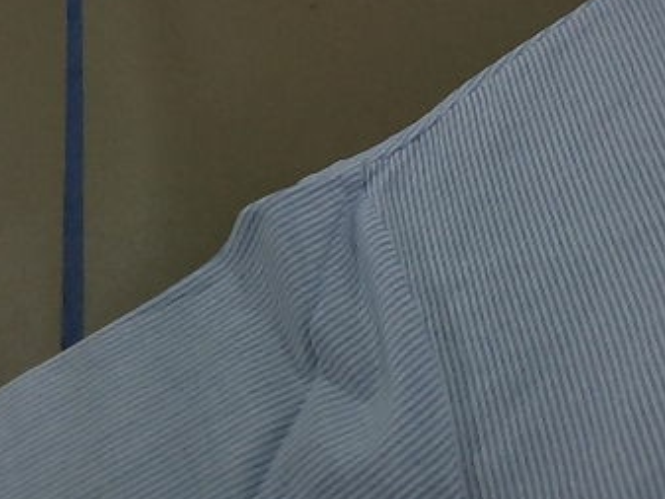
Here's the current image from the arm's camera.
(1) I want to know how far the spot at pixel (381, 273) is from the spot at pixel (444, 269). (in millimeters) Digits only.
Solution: 21
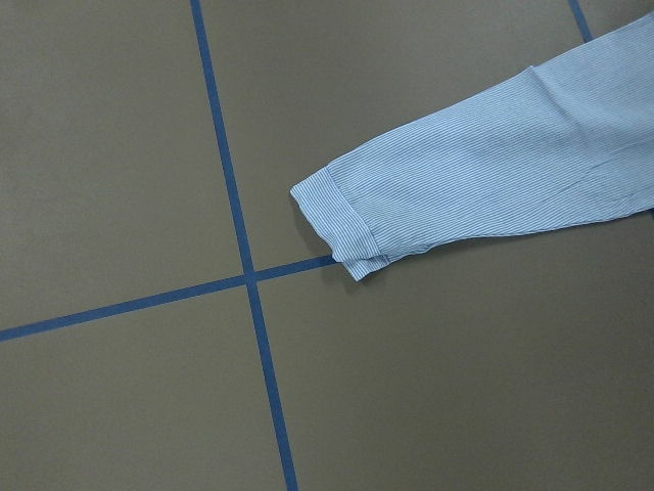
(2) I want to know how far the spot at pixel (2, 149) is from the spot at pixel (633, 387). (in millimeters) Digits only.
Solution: 657
